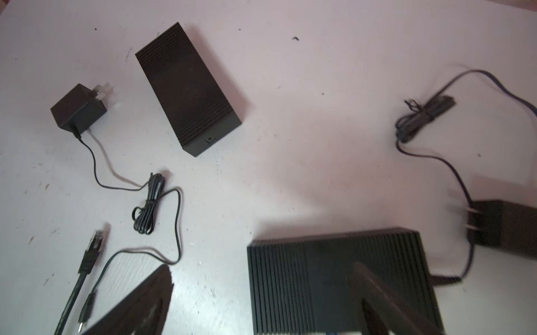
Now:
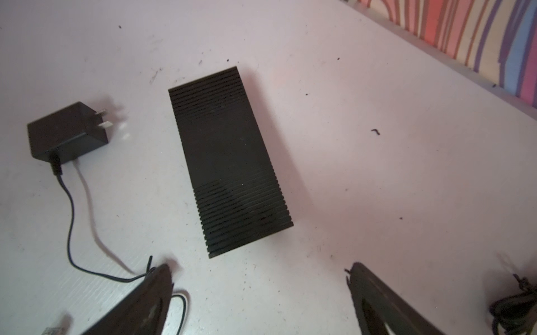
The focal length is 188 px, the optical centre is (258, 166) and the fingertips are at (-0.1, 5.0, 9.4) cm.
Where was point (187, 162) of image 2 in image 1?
[157, 97]
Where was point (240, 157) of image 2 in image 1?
[192, 81]
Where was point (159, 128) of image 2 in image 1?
[138, 90]
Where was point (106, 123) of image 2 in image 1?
[100, 95]
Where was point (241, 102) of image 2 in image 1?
[186, 46]
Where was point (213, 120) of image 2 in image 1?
[169, 64]
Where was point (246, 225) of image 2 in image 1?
[203, 123]
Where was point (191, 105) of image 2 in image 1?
[152, 59]
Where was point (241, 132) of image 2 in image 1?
[190, 65]
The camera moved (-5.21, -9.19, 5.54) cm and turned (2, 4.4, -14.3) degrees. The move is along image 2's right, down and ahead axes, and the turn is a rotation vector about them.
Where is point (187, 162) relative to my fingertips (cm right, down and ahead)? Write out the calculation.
Same point in image 1: (157, 97)
Lens distortion: small
Without the rotation = (157, 97) rotated by (-2, -4.4, 14.3) degrees = (160, 77)
Disparity in y = 77 - 162 = -85 px
Pixels from centre = 77 - 166 = -89 px
Depth = (focal length × move down - pixels from centre × move ahead) / disparity = (188 × (-9.19) - (-89) × 5.54) / (-85) = (-1727.72 - (-493.06)) / (-85) = -1234.66 / (-85) = 14.5 cm
Right of the camera = (x - centre x) × depth / focal length = (187 - 258) × 14.5 / 188 = -5.5 cm
Down from the camera = (y - centre y) × depth / focal length = (162 - 166) × 14.5 / 188 = -0.3 cm
Offset = (right, down, depth) - fingertips = (-5.5, -0.3, 14.5) - (-0.1, 5.0, 9.4) = (-5.4, -5.3, 5.1) cm
Between the fingers? no
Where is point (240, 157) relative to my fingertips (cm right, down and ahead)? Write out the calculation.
Same point in image 1: (192, 81)
Lens distortion: small, but non-square pixels can throw off triangulation
Depth ≈ 15.3 cm
Right of the camera = (x - centre x) × depth / focal length = (240 - 258) × 15.3 / 188 = -1.5 cm
Down from the camera = (y - centre y) × depth / focal length = (157 - 166) × 15.3 / 188 = -0.7 cm
Offset = (right, down, depth) - fingertips = (-1.5, -0.7, 15.3) - (-0.1, 5.0, 9.4) = (-1.4, -5.7, 5.9) cm
Between the fingers? no
